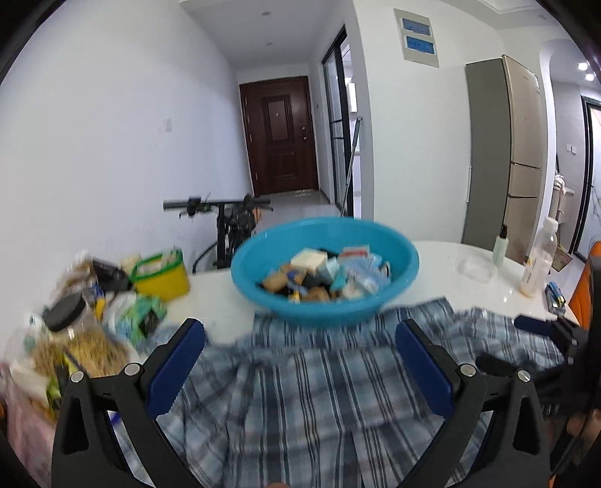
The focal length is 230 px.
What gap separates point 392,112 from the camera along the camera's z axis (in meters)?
1.30

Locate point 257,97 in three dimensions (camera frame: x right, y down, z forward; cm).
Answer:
(-75.0, -275.6, 334.1)

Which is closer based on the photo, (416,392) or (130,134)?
(416,392)

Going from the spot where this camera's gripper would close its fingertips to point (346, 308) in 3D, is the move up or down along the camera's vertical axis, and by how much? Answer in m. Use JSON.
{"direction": "down", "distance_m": 0.035}

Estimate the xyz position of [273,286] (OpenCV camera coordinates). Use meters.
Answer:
(-0.042, 0.053, 0.363)

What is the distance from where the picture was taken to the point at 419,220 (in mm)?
1698

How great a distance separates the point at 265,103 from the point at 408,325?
4.31 meters

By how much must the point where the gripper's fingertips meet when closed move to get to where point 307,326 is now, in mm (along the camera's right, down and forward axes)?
(14, 88, 244)

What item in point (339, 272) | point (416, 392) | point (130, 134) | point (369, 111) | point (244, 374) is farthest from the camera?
point (369, 111)

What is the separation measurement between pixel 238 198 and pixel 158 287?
101.26 inches

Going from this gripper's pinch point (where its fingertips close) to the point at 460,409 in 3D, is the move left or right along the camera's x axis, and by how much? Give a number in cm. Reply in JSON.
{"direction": "right", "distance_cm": 5.0}

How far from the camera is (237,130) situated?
9.918 ft

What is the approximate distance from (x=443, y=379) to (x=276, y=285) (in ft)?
1.04

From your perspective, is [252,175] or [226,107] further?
[252,175]

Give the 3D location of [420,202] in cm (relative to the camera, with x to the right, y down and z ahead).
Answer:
(96.1, -40.8, 162.2)

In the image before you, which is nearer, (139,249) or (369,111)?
(139,249)

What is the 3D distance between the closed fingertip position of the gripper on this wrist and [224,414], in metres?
0.21

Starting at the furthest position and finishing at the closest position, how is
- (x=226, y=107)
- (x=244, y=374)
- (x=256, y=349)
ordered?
(x=226, y=107)
(x=256, y=349)
(x=244, y=374)

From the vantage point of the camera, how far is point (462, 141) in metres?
1.38

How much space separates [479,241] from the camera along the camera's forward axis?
1530mm

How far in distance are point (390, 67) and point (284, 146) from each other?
2908 millimetres

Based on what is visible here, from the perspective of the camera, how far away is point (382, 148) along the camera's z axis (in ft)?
4.69

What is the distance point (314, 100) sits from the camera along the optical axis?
3.21 m

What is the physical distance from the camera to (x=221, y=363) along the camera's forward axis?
296 millimetres

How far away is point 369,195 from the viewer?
5.477 feet

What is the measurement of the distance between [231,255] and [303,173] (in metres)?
3.15

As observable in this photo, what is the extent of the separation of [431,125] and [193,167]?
1.79 metres
